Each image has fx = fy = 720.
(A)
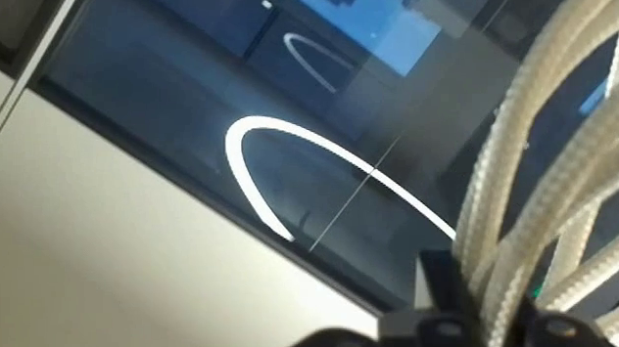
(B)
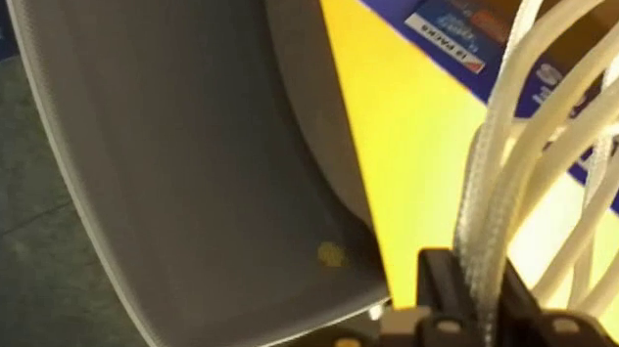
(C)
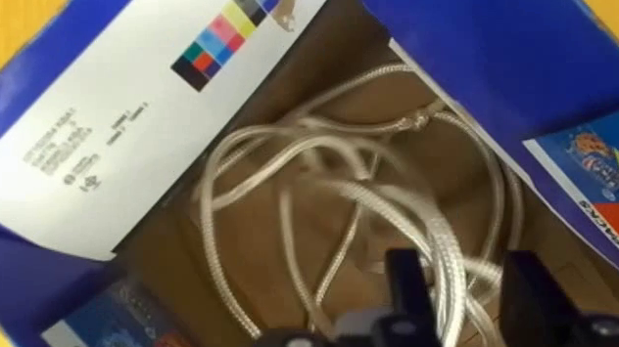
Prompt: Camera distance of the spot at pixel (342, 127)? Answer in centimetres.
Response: about 39 cm

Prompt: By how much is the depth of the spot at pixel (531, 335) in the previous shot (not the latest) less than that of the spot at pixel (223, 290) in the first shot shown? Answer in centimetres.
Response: 243 cm

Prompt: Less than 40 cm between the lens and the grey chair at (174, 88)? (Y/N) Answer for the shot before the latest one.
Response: N

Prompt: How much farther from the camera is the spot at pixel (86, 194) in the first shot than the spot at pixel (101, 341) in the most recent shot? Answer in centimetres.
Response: 228 cm

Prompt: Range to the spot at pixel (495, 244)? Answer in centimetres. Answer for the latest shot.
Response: about 38 cm

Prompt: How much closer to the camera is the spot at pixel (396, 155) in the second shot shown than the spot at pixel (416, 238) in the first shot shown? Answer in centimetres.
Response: 201 cm

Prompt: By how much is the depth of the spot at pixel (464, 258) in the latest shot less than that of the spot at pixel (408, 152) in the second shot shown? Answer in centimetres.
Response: 28 cm

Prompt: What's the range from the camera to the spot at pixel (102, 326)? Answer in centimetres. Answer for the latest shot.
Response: about 25 cm

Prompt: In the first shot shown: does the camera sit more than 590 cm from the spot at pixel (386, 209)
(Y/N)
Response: N

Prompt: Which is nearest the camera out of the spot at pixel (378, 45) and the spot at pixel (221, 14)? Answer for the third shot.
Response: the spot at pixel (221, 14)

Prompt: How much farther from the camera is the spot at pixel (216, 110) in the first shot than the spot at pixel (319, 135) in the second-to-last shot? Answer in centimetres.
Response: 176 cm

